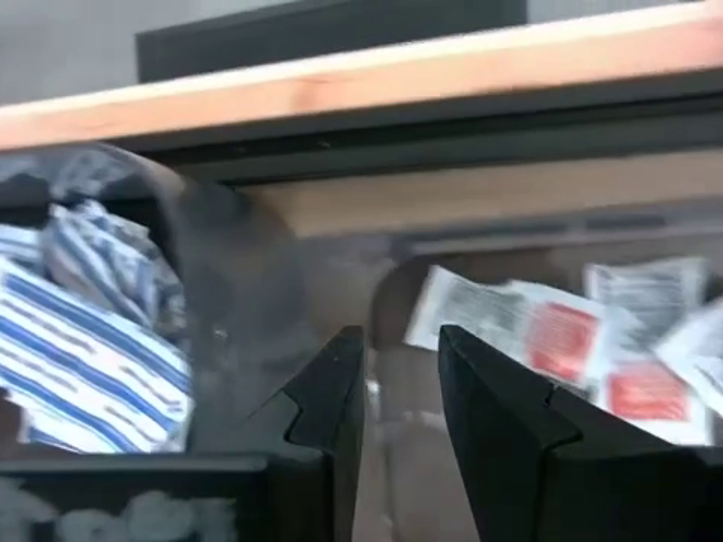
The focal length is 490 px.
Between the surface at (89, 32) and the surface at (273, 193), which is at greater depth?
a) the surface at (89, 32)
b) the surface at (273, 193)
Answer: a
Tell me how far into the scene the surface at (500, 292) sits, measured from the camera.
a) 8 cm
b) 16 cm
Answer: b
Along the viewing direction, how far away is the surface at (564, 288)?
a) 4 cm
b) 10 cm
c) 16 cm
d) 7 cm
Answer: c
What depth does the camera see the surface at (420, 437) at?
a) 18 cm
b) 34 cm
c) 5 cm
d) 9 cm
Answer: a
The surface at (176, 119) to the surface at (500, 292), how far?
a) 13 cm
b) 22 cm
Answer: a
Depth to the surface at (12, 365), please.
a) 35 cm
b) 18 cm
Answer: b
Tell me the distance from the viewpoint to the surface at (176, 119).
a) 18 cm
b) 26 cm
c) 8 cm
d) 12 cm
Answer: a
